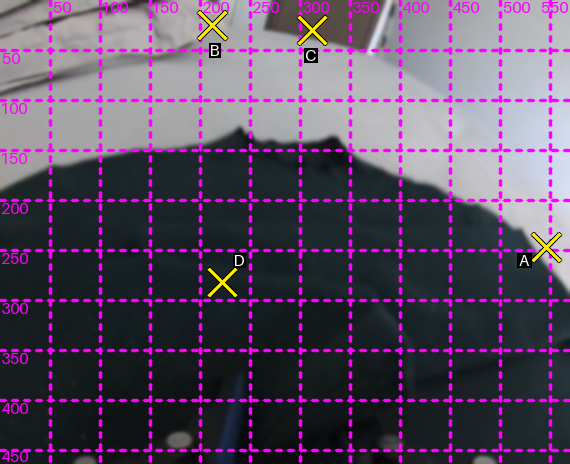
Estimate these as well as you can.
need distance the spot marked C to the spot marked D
115.9 inches

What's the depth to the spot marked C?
96.4 inches

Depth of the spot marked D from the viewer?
6.4 inches

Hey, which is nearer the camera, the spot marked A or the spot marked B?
the spot marked A

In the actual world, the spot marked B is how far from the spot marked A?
25.2 inches

